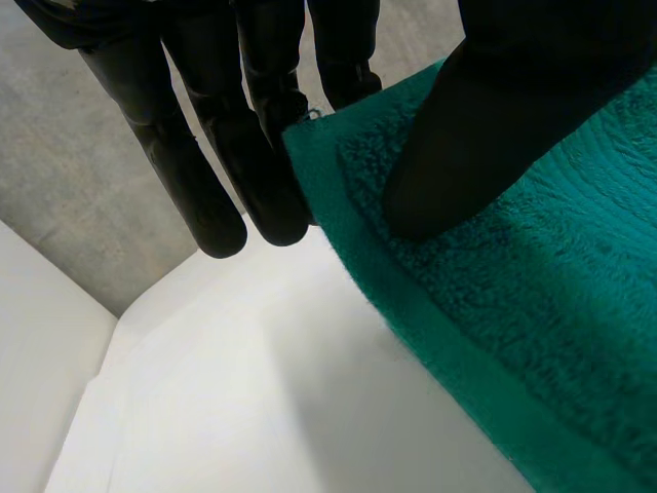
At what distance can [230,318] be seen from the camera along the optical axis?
1.142ft

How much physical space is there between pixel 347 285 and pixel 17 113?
44.7 cm

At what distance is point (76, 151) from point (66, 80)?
0.080m

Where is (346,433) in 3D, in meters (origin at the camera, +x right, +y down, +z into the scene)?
(0.008, 0.086, 0.188)

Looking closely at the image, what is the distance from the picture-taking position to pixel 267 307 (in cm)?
32.7

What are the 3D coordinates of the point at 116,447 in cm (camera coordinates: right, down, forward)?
(-15.7, 14.6, 29.5)

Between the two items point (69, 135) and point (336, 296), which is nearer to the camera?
point (336, 296)

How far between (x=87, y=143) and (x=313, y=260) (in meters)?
0.346

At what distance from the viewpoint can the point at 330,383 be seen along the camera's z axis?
219 millimetres

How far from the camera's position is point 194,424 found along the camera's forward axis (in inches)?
10.31

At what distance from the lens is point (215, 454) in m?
0.229

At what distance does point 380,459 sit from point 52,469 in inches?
11.86

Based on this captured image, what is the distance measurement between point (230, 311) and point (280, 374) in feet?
0.411

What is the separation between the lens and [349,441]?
18.3cm

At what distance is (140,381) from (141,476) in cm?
11.6

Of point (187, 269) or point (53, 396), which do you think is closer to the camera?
point (53, 396)

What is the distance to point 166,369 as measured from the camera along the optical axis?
1.127 feet

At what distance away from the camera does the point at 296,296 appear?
12.33 inches

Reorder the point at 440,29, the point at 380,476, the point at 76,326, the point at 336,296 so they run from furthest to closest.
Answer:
the point at 440,29 > the point at 76,326 > the point at 336,296 > the point at 380,476

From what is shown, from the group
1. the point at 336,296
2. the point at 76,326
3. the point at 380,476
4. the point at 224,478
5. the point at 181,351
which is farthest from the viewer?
the point at 76,326

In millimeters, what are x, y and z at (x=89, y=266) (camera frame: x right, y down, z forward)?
(-319, 22, 533)

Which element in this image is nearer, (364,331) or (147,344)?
(364,331)

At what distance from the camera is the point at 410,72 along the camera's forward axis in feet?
1.903
